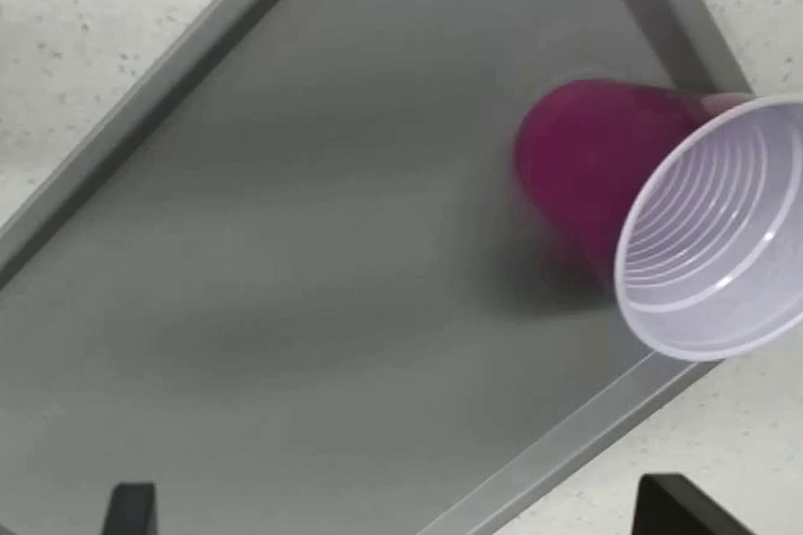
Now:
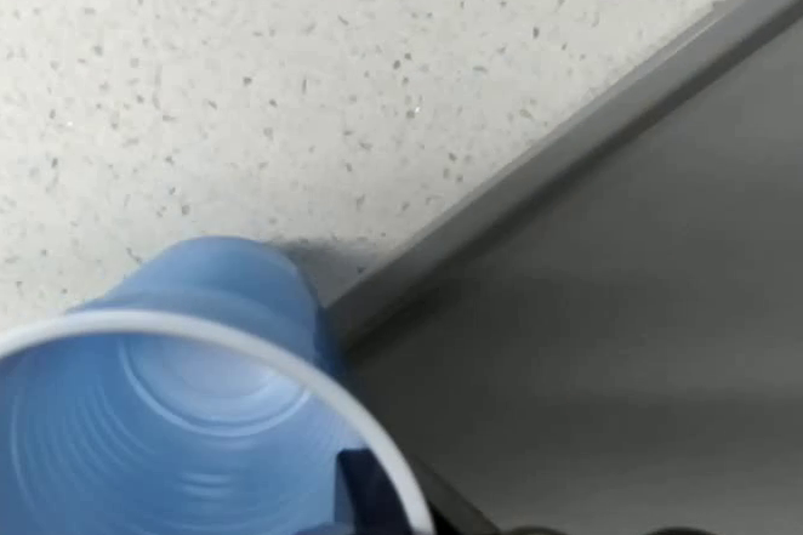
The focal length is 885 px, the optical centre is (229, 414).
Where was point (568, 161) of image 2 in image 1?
[202, 52]
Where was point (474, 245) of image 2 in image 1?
[153, 121]
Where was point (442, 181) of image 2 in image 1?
[122, 75]
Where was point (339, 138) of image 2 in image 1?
[37, 50]
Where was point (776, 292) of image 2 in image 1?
[377, 132]
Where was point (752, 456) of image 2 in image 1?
[388, 254]
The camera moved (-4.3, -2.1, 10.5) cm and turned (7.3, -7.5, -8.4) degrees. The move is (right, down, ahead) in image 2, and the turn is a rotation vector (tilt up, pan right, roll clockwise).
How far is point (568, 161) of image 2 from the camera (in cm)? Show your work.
In image 1: (202, 52)
Lens distortion: small
Corrected for the turn = (202, 52) rotated by (-7.3, 7.5, 8.4) degrees = (360, 183)
Parallax in x = 360 - 568 = -208 px
Pixels from centre = 360 - 229 = 131 px
Depth = (focal length × move right - pixels from centre × move ahead) / parallax = (885 × (-4.3) - 131 × 10.5) / (-208) = (-3805.5 - 1375.5) / (-208) = -5181 / (-208) = 24.9 cm
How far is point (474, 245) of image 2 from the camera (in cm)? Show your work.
In image 1: (153, 121)
Lens distortion: small
Corrected for the turn = (153, 121) rotated by (-7.3, 7.5, 8.4) degrees = (303, 242)
Parallax in x = 303 - 474 = -171 px
Pixels from centre = 303 - 229 = 74 px
Depth = (focal length × move right - pixels from centre × move ahead) / parallax = (885 × (-4.3) - 74 × 10.5) / (-171) = (-3805.5 - 777) / (-171) = -4582.5 / (-171) = 26.8 cm
